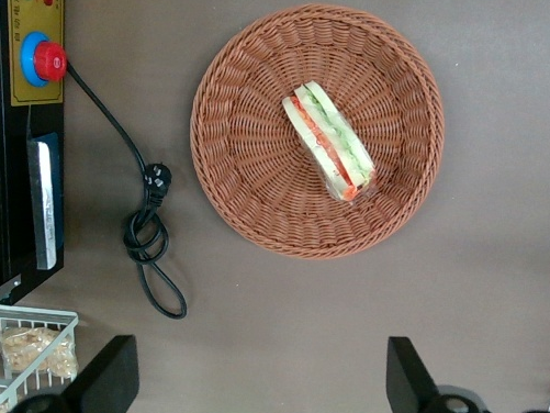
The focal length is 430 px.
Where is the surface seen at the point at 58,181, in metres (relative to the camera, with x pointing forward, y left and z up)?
(0.552, 0.273, 0.031)

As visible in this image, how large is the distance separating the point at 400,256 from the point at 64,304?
0.492 metres

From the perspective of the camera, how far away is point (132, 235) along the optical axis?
581 millimetres

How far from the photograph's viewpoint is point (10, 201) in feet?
1.547

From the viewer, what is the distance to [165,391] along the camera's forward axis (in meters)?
0.672

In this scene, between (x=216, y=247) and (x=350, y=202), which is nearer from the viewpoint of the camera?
(x=350, y=202)

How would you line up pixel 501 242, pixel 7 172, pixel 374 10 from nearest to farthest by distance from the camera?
pixel 7 172 < pixel 374 10 < pixel 501 242

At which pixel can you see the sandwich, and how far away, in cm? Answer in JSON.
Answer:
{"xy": [327, 142], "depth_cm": 45.6}

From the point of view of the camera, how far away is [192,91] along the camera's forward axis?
0.541 metres

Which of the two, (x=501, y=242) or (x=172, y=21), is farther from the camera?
(x=501, y=242)

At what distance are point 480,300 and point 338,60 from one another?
1.262 ft

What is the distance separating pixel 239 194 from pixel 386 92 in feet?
0.724

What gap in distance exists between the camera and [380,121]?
51.5cm

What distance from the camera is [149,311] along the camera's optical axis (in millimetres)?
633

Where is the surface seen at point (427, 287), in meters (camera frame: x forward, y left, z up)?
(0.589, -0.216, -0.114)

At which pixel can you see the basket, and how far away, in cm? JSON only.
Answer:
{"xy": [239, 169], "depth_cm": 55.0}

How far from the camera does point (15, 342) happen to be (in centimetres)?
61.7

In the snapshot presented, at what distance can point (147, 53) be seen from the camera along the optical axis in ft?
1.744

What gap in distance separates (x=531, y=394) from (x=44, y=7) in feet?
2.717
